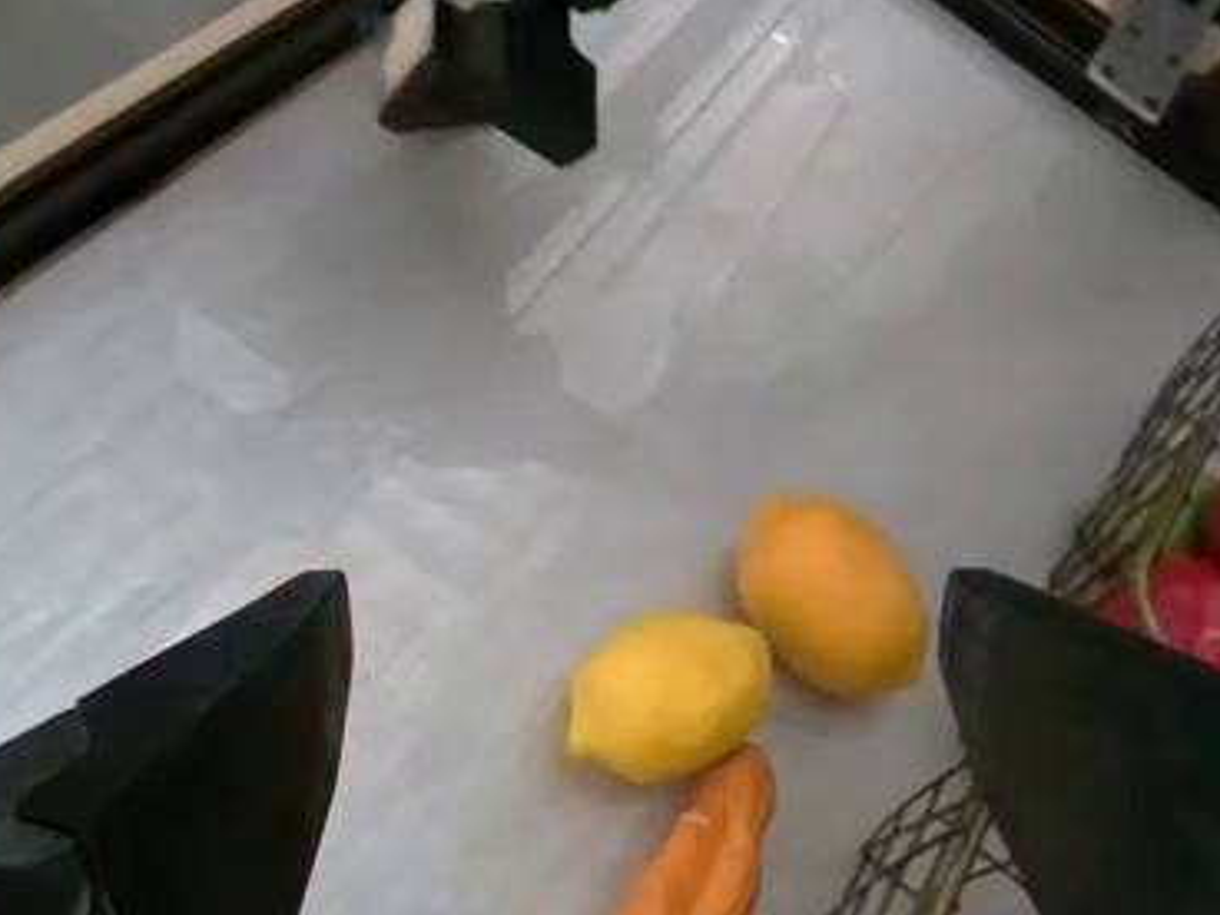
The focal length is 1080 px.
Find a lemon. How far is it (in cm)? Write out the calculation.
Position in the image: (668, 697)
Edges: (568, 696), (770, 696)
Size in the image = 770 - 568 = 202 px
True size ~ 6.5 cm
Distance = focal length * true size / size in the image = 1080 * 6.5 / 202 = 34.8 cm
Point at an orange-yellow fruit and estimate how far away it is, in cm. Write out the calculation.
Position in the image: (833, 595)
Edges: (757, 505), (904, 684)
Size in the image = sqrt((904 - 757)**2 + (684 - 505)**2) = 232 px
True size ~ 8.1 cm
Distance = focal length * true size / size in the image = 1080 * 8.1 / 232 = 37.7 cm
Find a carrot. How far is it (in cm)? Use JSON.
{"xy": [677, 890], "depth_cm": 31.8}
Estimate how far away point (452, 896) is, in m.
0.328
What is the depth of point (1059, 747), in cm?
8.5
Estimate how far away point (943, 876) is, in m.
0.247
